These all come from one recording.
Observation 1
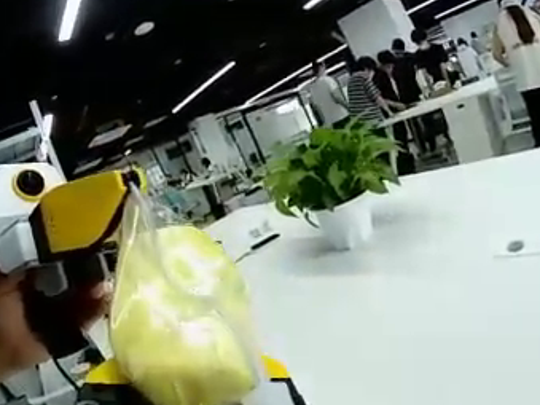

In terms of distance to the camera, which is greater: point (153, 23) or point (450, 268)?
point (153, 23)
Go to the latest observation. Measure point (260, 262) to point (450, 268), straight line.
about 61.0 centimetres
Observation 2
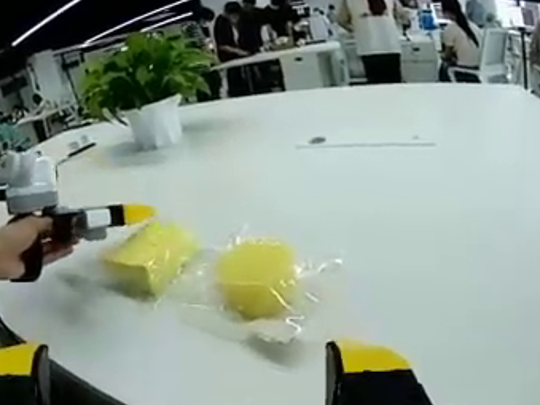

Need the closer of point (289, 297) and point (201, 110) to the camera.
point (289, 297)
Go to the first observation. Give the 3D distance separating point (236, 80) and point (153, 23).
about 280.8 centimetres
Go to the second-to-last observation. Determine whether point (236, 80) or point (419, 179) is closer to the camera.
point (419, 179)
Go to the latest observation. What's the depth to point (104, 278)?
about 38.8 centimetres
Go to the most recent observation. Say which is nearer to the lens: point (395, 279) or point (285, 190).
point (395, 279)
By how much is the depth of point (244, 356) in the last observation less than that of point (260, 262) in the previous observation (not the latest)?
77.9 centimetres
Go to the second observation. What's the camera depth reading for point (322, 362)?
about 25.0 centimetres
